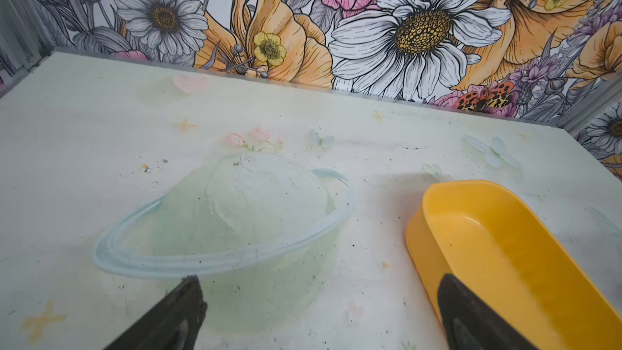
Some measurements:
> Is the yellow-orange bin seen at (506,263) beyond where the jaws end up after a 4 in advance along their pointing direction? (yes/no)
yes
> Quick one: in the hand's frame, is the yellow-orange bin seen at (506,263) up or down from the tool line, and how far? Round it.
Shift 17 cm down.
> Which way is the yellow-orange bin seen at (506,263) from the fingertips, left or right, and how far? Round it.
That's 24 cm to the right.
